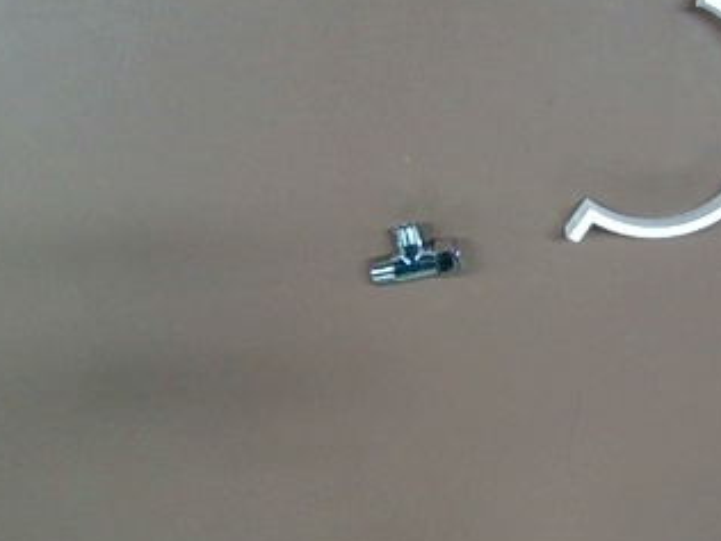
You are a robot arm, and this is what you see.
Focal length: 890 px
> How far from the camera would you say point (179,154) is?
It's roughly 60.2 centimetres from the lens.
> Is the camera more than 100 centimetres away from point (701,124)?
no
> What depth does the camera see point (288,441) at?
It's about 64.1 centimetres away.
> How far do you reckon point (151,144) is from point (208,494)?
approx 25.1 centimetres
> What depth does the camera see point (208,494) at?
The camera is 65.9 centimetres from point (208,494).
